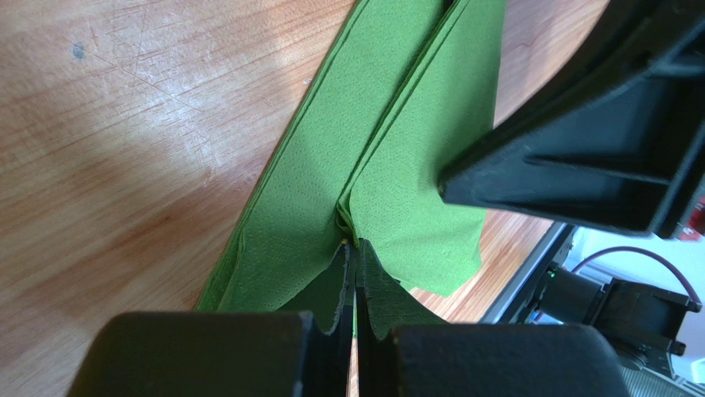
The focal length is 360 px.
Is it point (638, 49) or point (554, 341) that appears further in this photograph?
point (638, 49)

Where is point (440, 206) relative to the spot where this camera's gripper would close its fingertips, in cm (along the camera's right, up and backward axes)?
(4.3, 1.7, -3.1)

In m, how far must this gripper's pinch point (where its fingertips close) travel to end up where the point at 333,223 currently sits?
0.017

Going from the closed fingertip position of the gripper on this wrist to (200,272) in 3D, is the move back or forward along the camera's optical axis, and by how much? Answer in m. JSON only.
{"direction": "back", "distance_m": 0.043}

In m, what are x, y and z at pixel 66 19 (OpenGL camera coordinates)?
(-0.055, 0.034, -0.067)

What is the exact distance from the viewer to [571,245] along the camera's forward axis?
0.526m

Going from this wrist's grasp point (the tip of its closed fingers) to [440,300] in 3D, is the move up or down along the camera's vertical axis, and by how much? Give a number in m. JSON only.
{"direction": "down", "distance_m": 0.051}

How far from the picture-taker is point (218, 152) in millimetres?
98

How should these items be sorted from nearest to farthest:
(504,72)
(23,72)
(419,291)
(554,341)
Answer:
(554,341), (23,72), (504,72), (419,291)

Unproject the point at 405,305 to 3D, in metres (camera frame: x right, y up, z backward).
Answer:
(0.011, -0.023, -0.081)

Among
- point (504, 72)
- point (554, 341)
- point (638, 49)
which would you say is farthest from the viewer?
point (504, 72)

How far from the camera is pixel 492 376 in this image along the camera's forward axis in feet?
0.099

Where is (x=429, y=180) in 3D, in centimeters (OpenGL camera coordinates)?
(3.4, 1.0, -16.7)

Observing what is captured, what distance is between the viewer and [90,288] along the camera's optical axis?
86 mm

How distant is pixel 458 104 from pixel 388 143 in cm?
4.4

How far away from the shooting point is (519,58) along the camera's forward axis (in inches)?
8.21

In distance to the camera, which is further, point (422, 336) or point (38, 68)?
point (38, 68)

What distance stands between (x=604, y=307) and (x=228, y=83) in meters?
0.460

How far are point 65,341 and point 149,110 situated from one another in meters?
0.060

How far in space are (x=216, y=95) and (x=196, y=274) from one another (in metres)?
0.053

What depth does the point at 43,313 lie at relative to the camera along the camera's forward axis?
81mm

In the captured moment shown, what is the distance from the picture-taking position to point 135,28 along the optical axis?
0.245 feet

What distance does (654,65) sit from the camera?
0.111m

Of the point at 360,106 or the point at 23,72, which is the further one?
the point at 360,106

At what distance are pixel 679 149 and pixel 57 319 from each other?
193mm

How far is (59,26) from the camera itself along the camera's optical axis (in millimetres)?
66
